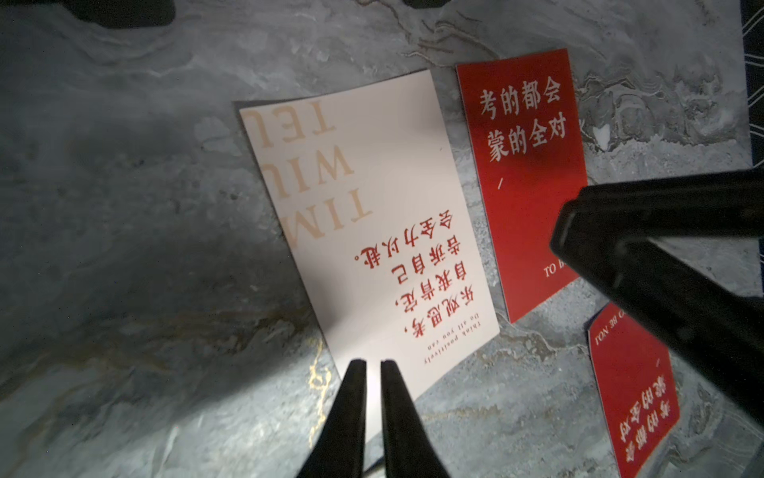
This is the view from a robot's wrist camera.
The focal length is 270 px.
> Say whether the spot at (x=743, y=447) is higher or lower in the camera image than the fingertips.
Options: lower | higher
lower
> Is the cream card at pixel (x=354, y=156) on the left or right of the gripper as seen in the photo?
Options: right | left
left
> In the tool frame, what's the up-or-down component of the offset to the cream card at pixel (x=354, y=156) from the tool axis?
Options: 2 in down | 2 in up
2 in up
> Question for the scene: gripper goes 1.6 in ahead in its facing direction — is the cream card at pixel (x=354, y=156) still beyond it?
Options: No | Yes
Yes
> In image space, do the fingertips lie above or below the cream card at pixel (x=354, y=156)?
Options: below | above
below
